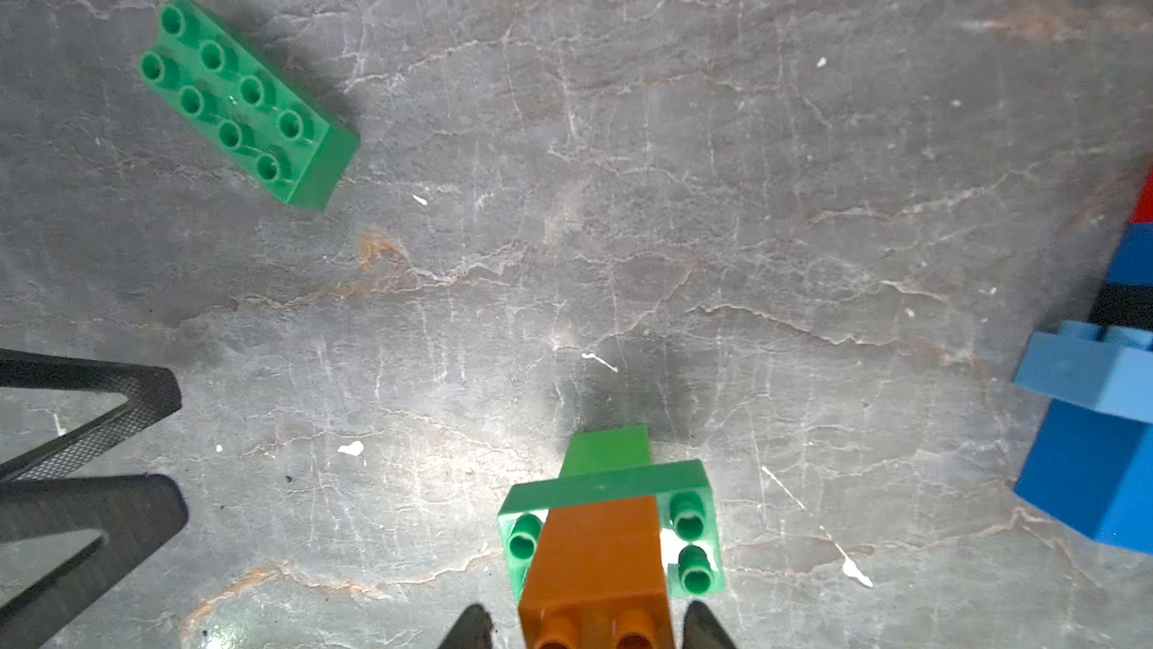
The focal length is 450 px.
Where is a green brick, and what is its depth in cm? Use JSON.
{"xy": [215, 80], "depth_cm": 15.3}
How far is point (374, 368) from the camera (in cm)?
18.9
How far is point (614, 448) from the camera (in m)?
0.17
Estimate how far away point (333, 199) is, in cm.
17.7
